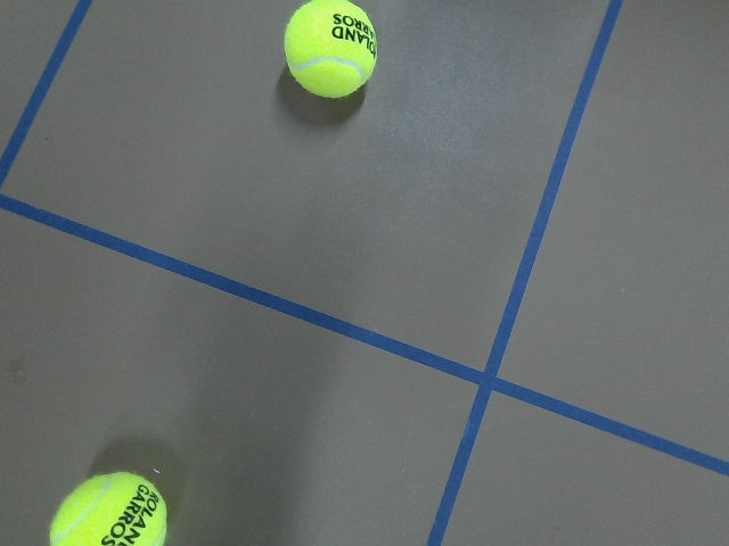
Question: What's the distance from my viewpoint to the surface at (407, 526)?
(A) 786 millimetres
(B) 1614 millimetres
(C) 382 millimetres
(D) 186 millimetres
Answer: C

Question: Please give distance of the surface at (254, 300) from the surface at (407, 526).
(A) 98 millimetres
(B) 200 millimetres
(C) 140 millimetres
Answer: B

Question: the camera and the surface at (22, 397) less than 700 millimetres apart?
(A) No
(B) Yes
Answer: B

